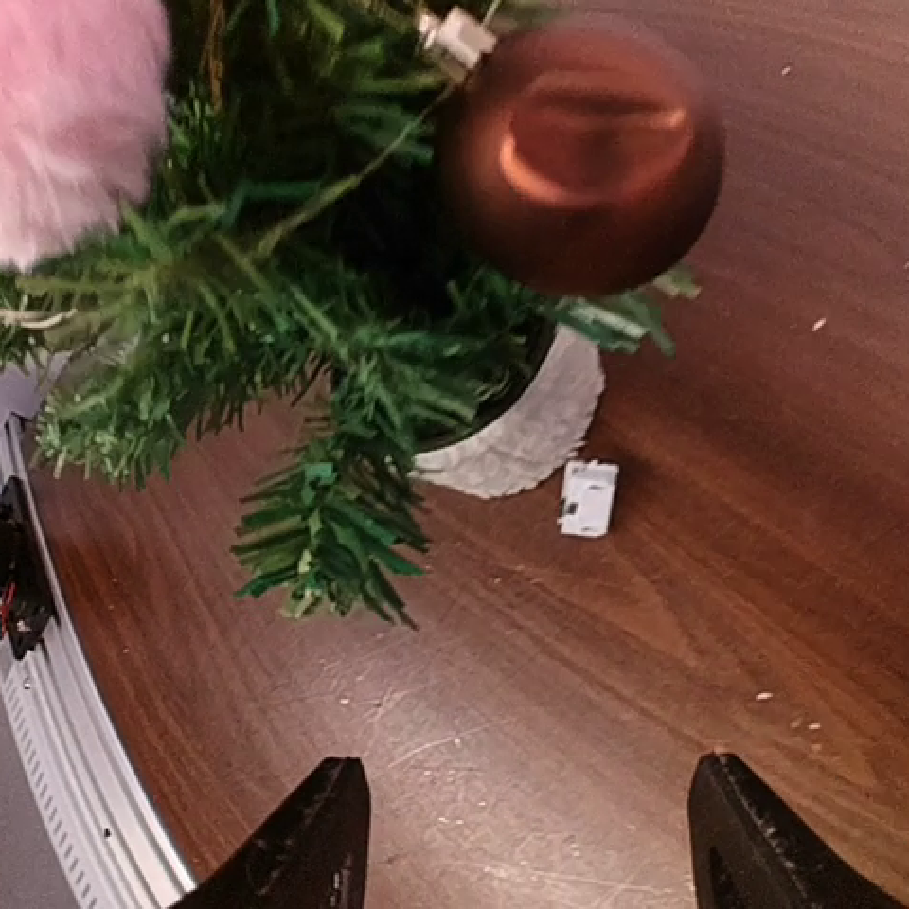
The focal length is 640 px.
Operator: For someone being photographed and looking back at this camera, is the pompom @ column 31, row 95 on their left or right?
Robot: Right
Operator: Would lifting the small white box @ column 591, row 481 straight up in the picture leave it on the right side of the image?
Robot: Yes
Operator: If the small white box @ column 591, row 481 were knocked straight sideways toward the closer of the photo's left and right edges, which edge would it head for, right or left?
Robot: Right
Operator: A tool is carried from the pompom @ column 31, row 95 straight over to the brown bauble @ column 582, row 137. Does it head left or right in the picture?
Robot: Right
